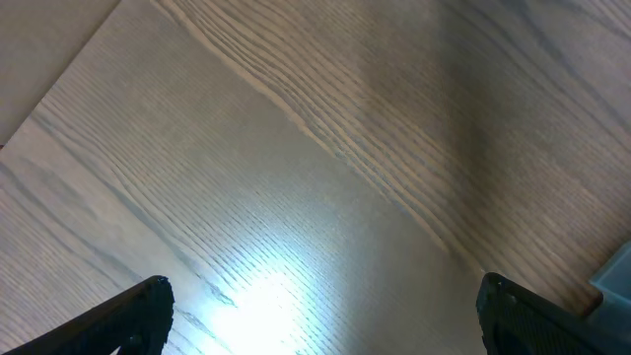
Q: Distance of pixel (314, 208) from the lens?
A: 14 inches
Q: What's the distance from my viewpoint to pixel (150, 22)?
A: 14 inches
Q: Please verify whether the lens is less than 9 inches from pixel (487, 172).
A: nope
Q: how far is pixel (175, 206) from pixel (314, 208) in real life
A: 6 inches
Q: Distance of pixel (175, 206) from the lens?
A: 14 inches
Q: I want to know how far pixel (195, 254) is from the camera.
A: 14 inches
